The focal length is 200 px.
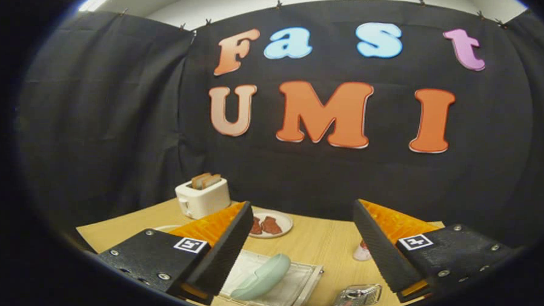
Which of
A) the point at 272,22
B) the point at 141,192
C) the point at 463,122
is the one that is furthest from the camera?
the point at 141,192

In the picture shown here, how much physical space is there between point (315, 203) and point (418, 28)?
954 mm

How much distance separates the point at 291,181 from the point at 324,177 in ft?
0.48

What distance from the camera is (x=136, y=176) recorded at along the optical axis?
0.95m

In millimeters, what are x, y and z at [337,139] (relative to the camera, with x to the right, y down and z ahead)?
(248, -59, 720)

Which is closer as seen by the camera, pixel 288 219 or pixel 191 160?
pixel 288 219

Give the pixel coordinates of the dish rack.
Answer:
(291, 289)

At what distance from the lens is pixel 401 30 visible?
0.50 metres

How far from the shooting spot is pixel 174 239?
0.08m

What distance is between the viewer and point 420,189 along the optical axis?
1.964 feet

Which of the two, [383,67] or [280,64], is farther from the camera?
[280,64]

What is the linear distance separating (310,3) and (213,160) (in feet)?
3.35

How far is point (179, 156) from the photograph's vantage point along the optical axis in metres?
1.13

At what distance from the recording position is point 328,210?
0.80 metres

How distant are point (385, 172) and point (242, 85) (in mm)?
756

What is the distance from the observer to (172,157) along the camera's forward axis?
43.41 inches

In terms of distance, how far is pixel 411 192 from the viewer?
61.7 cm

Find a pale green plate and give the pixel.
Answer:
[263, 276]

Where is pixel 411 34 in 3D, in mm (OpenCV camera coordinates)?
(522, -515, 481)
